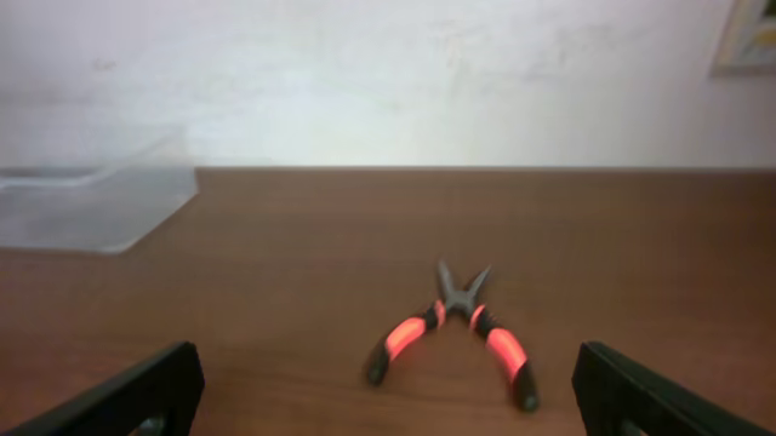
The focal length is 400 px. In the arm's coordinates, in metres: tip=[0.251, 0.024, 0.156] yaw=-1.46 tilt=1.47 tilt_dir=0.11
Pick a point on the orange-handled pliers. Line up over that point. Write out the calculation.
Orange-handled pliers: at (458, 300)
Spot straight below the gripper: below the picture
Error right in the picture ~ 0.056 m
Error up in the picture ~ 0.197 m
Picture right, in the arm's axes = (cos(yaw), sin(yaw)) = (cos(-1.46), sin(-1.46)) = (0.111, -0.994)
Picture up, in the arm's axes = (-sin(yaw), cos(yaw)) = (0.994, 0.111)
Move = error right * picture right + error up * picture up = 0.056 * (0.111, -0.994) + 0.197 * (0.994, 0.111) = (0.202, -0.034) m
Goal = tip + move = (0.251, 0.024) + (0.202, -0.034) = (0.453, -0.010) m
Distance to move = sqrt(0.202**2 + (-0.034)**2) = 0.205 m
Lined up before the move (within 0.02 m)? 0.205 >= 0.02, so no
